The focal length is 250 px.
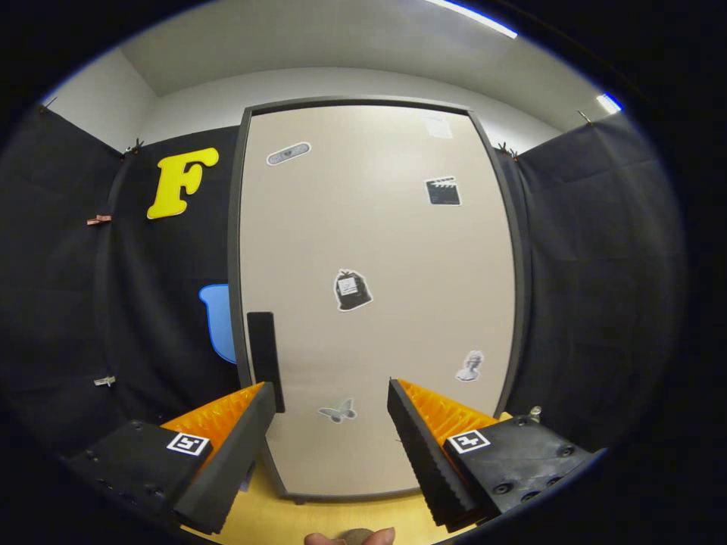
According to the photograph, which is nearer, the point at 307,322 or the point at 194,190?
the point at 307,322

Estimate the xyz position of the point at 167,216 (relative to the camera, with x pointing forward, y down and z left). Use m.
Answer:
(0.589, -0.215, 0.609)

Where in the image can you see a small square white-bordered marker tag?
(188, 443)

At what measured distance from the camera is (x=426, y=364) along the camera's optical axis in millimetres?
241

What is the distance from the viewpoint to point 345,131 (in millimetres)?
256

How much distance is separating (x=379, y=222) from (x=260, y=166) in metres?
0.16

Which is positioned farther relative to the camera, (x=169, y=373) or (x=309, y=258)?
(x=169, y=373)

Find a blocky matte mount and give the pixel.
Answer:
(510,462)

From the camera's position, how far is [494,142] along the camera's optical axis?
0.82 metres

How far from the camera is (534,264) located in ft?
2.41

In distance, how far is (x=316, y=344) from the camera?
237 mm

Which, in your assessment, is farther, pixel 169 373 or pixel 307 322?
pixel 169 373

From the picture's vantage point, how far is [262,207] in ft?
0.81

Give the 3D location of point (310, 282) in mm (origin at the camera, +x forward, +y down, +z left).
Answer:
(242, 11, 53)

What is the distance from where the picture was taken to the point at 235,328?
0.23m

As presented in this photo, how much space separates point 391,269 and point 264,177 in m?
0.18

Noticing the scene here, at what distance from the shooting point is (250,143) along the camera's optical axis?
0.831ft

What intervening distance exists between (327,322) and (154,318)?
669mm

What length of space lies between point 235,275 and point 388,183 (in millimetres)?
199
